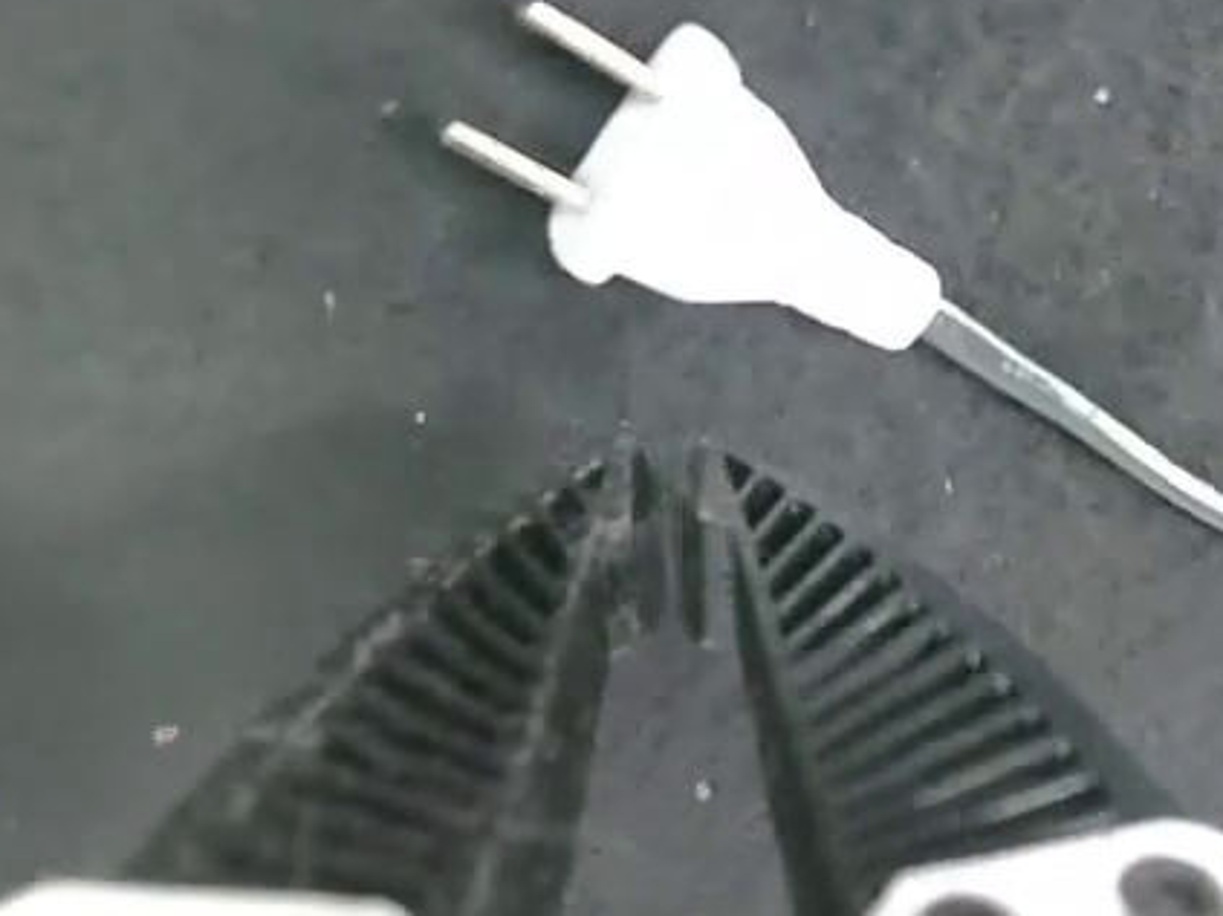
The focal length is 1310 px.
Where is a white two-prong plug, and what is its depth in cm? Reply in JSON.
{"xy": [695, 197], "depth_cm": 12.8}
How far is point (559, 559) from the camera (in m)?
0.11
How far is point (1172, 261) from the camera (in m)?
0.15
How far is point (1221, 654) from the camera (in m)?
0.20
